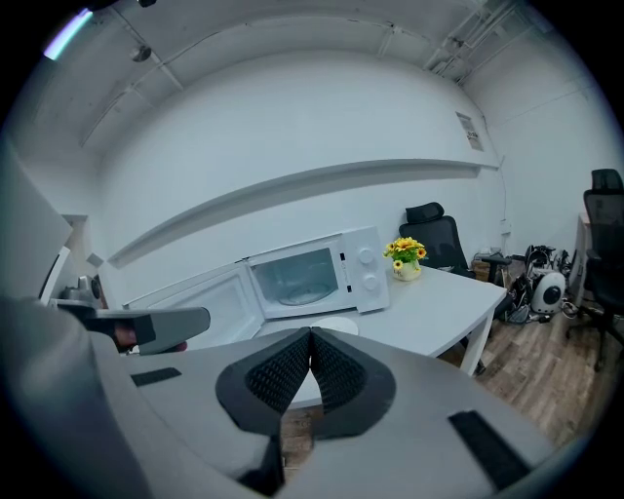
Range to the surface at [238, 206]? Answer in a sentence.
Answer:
The camera sees the surface at [238, 206] at a depth of 112.1 cm.
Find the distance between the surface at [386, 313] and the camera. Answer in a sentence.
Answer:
Along the camera's viewing axis, the surface at [386, 313] is 38.6 cm out.
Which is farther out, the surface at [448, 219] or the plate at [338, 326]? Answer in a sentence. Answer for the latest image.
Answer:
Comparing the plate at [338, 326] and the surface at [448, 219], the more distant object is the surface at [448, 219].
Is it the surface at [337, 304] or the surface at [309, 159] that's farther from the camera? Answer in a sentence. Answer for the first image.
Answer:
Of the surface at [337, 304] and the surface at [309, 159], the camera is farther from the surface at [309, 159].
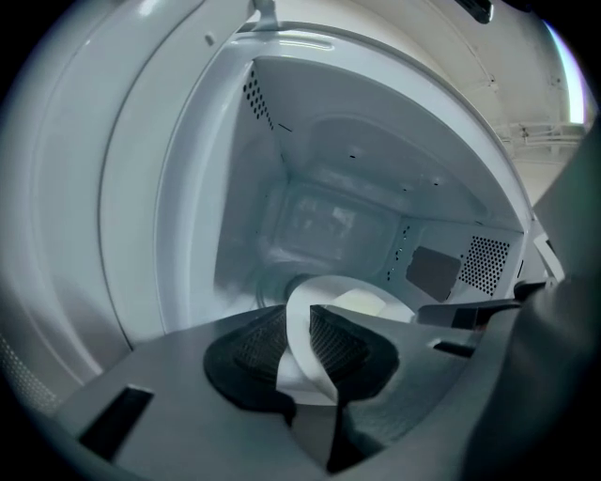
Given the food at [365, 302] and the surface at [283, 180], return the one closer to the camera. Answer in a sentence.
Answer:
Measured from the camera, the closer of the food at [365, 302] and the surface at [283, 180] is the food at [365, 302].
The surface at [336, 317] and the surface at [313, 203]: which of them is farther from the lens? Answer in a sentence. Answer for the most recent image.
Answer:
Given the surface at [336, 317] and the surface at [313, 203], the farther one from the lens is the surface at [313, 203].
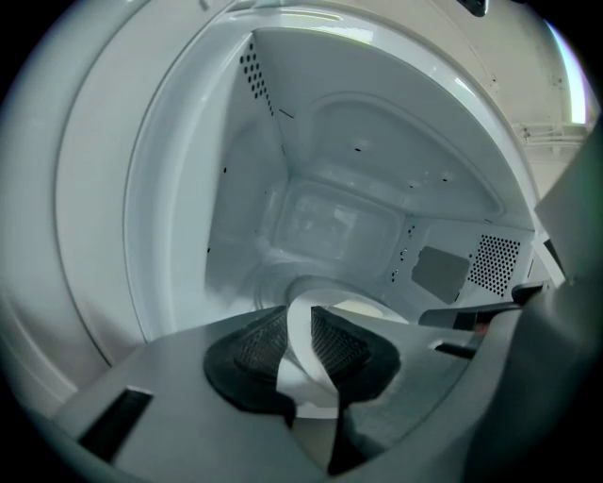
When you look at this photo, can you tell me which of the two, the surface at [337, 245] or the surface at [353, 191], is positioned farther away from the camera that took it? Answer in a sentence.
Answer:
When the surface at [337, 245] and the surface at [353, 191] are compared by camera distance, the farther is the surface at [337, 245].
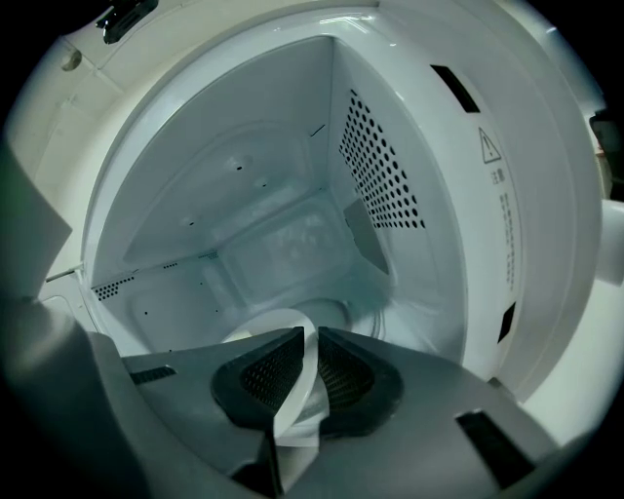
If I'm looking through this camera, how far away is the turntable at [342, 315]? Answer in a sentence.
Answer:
Seen from the camera, the turntable at [342, 315] lies at a depth of 18.3 cm.
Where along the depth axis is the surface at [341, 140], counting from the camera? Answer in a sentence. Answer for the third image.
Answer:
The camera depth at the surface at [341, 140] is 13.5 cm.
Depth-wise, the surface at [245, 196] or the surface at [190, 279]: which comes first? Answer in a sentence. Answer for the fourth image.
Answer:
Between the surface at [245, 196] and the surface at [190, 279], the one closer to the camera is the surface at [245, 196].
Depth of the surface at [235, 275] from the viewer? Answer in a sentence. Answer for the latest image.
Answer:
The surface at [235, 275] sits 32.2 cm from the camera.
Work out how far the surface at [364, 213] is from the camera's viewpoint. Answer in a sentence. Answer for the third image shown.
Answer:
Relative to the camera, the surface at [364, 213] sits at a depth of 29.6 cm.
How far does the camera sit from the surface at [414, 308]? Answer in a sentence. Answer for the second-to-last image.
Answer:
The depth of the surface at [414, 308] is 19.5 cm.
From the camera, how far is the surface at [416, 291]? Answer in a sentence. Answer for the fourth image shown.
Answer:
The z-distance from the camera to the surface at [416, 291] is 7.5 cm.
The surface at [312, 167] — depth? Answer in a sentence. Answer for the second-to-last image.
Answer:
Relative to the camera, the surface at [312, 167] sits at a depth of 21.9 cm.
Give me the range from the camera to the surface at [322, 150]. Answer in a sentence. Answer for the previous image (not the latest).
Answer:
From where the picture was taken, the surface at [322, 150] is about 16.4 cm away.
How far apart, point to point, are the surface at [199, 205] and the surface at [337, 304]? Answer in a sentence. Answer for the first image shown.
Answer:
From the surface at [199, 205] to the surface at [337, 304] it is 123.1 cm.
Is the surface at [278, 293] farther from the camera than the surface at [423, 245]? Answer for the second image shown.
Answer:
No.
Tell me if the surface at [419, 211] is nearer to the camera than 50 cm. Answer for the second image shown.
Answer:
Yes.
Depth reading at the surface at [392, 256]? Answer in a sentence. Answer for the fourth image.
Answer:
The surface at [392, 256] sits 9.3 cm from the camera.
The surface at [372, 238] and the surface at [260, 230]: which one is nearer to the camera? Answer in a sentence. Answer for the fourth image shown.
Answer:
Between the surface at [372, 238] and the surface at [260, 230], the one closer to the camera is the surface at [372, 238].
